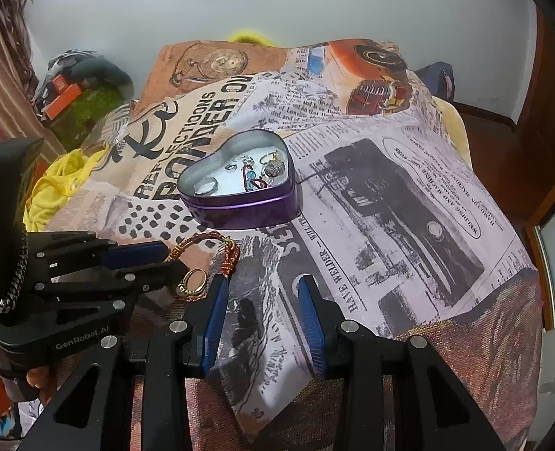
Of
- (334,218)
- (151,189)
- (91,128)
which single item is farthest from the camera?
(91,128)

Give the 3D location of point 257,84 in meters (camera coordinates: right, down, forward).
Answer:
(-0.028, -0.218, 0.316)

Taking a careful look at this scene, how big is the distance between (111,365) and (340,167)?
20.9 centimetres

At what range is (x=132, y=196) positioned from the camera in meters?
0.230

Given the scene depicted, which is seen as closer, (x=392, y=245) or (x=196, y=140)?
(x=392, y=245)

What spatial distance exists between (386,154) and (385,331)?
0.161 m

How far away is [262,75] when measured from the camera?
1.104 ft

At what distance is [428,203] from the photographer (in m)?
0.159

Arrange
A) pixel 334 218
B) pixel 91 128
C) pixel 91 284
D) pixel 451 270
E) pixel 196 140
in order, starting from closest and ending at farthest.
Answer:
pixel 91 284 < pixel 451 270 < pixel 334 218 < pixel 196 140 < pixel 91 128

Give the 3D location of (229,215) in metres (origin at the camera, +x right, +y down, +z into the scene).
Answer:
(-0.035, -0.007, 0.170)

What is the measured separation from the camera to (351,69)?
1.486 ft

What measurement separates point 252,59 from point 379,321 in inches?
24.78

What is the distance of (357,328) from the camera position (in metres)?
0.077

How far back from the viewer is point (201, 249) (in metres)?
0.177

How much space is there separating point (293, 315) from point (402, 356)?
0.074 metres

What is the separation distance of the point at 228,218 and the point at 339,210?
0.271 feet

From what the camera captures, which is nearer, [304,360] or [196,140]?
[304,360]

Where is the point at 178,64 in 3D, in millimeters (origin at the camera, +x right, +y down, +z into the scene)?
(-264, -445, 492)

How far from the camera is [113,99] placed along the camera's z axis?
47.53 inches

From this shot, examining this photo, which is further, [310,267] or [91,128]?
[91,128]

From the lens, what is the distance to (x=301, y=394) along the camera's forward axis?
0.329 feet

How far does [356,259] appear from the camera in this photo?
142mm

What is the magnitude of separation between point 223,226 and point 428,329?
161mm
